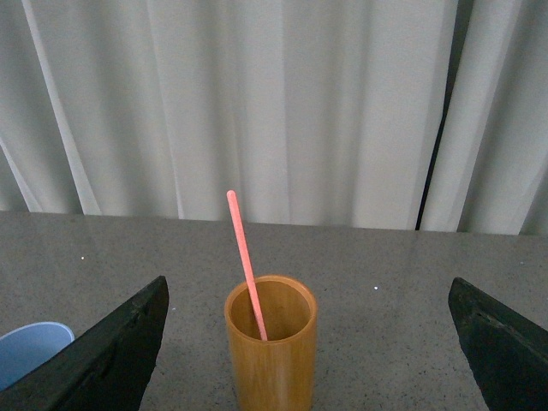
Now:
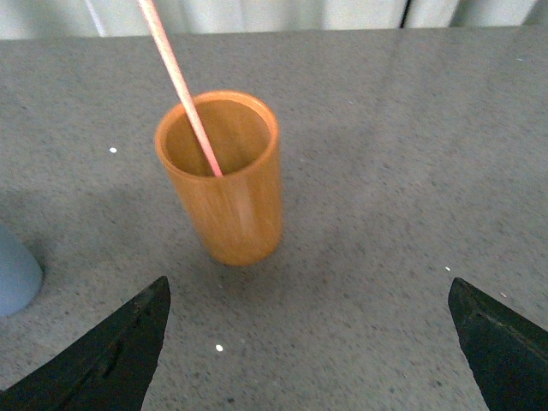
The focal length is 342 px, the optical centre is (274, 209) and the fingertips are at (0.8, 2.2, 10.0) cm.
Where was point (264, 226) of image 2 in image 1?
[298, 393]
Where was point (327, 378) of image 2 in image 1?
out of view
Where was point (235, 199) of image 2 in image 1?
[279, 363]
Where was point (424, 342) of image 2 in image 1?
out of view
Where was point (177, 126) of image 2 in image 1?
[240, 297]
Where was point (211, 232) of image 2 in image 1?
[253, 392]
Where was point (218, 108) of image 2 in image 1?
[271, 287]
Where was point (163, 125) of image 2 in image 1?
[231, 295]
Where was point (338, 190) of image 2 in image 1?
[365, 366]
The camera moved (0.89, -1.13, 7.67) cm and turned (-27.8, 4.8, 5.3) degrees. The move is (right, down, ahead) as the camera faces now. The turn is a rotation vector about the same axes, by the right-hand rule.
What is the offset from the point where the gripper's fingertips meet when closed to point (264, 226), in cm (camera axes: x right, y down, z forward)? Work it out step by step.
In image 1: (298, 393)
Lens distortion: small, but the shift is too small to rely on once the turn is undone
Depth by eye: about 25.4 cm
Right of the camera = (x - centre x) * depth / focal length = (264 - 274) * 25.4 / 342 = -0.7 cm
Down from the camera = (y - centre y) * depth / focal length = (226 - 209) * 25.4 / 342 = 1.3 cm
Offset = (right, down, depth) - fingertips = (-0.7, 1.3, 25.4) - (0.8, 2.2, 10.0) = (-1.5, -0.9, 15.4) cm
Would the fingertips close on that exact spot? no
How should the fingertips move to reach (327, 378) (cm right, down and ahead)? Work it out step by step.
In image 1: out of view, so can't triangulate
Depth by eye: about 25.5 cm
Right of the camera = (x - centre x) * depth / focal length = (327 - 274) * 25.5 / 342 = 4.0 cm
Down from the camera = (y - centre y) * depth / focal length = (378 - 209) * 25.5 / 342 = 12.6 cm
Offset = (right, down, depth) - fingertips = (4.0, 12.6, 25.5) - (0.8, 2.2, 10.0) = (3.2, 10.4, 15.5) cm
Would the fingertips close on that exact spot? no
